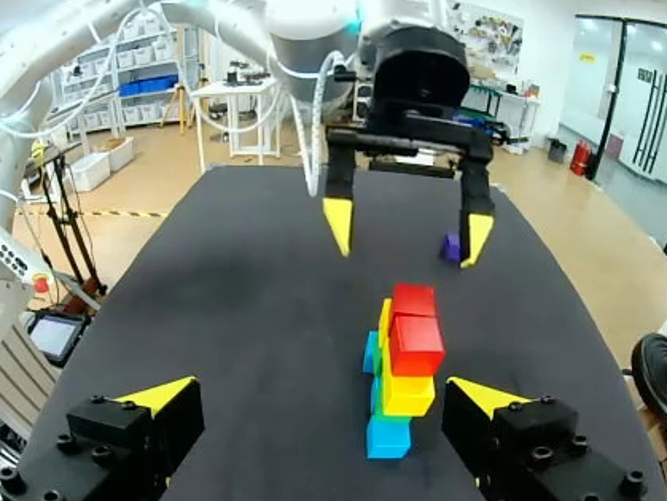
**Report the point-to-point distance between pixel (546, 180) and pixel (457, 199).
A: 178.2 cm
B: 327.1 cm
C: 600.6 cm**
B

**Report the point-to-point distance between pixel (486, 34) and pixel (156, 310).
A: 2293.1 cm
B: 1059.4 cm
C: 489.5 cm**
C

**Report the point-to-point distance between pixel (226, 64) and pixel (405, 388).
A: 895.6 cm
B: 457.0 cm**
B

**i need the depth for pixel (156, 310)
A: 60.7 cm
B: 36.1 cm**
B

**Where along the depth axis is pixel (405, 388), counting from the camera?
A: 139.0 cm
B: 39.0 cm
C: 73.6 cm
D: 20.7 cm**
D

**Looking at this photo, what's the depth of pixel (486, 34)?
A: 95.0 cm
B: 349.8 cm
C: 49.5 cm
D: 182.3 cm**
B

